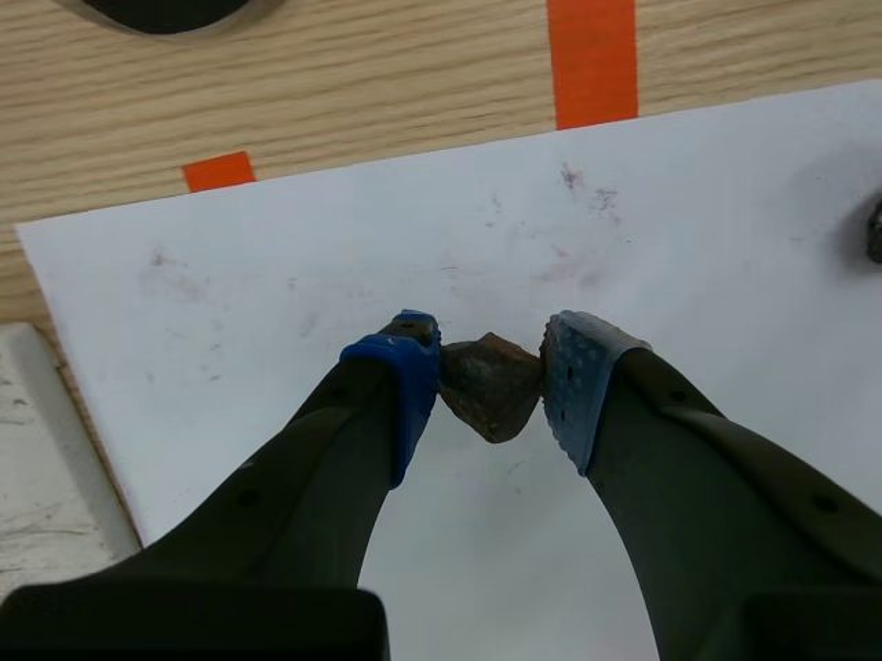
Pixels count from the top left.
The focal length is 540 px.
Could you tell me the width of the small dark stone at (x=491, y=379)?
About 2.7 cm.
Quick check: how far is the small dark stone at (x=491, y=379) from the paper at (x=699, y=227)?
About 6.8 cm.
What depth would a depth sensor at the camera report for the small dark stone at (x=491, y=379)?
About 13.4 cm.
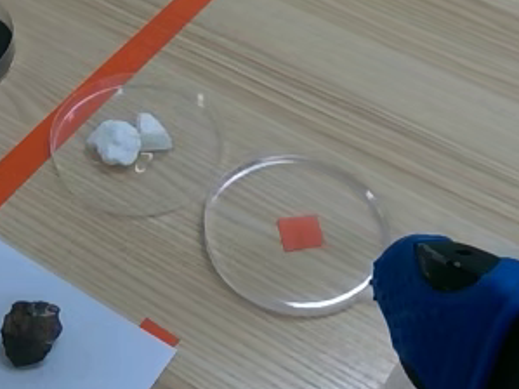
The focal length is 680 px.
What depth would a depth sensor at the camera report for the small dark stone at (x=30, y=330)?
About 28.4 cm.
